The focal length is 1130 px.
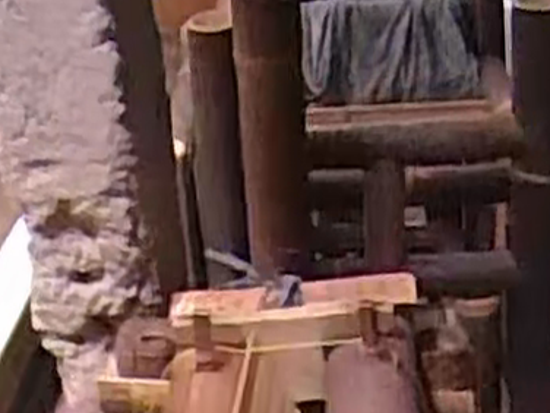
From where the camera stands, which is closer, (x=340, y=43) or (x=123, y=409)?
(x=123, y=409)

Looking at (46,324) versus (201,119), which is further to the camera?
(201,119)

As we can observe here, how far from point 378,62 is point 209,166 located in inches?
26.65

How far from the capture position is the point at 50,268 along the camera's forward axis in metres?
1.078

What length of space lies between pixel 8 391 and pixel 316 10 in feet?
3.219

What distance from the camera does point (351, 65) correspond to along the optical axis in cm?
228.1

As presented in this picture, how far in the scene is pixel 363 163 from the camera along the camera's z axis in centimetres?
172.4

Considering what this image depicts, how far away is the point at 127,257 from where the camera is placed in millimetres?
1064

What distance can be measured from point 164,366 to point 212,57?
21.86 inches

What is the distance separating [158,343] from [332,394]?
0.204 meters

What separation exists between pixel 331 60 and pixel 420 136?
0.548 m

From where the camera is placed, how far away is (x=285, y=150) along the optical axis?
1675 millimetres

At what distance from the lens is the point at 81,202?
103.3 centimetres

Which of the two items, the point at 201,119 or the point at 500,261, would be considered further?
the point at 500,261

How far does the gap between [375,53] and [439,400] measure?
135.9 cm

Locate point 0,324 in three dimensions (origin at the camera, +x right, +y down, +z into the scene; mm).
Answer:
(-529, 226, 2195)

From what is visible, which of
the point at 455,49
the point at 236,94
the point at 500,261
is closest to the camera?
the point at 236,94

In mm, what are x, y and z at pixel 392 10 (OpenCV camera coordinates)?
(228, -377, 2160)

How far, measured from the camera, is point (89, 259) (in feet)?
3.508

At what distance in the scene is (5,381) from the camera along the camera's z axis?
228.2 centimetres

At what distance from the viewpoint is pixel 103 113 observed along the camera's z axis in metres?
0.977

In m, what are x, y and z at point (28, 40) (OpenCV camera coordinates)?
(-0.207, -0.139, 0.939)

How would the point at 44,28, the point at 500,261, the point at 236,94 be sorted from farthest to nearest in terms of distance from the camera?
the point at 500,261 → the point at 236,94 → the point at 44,28
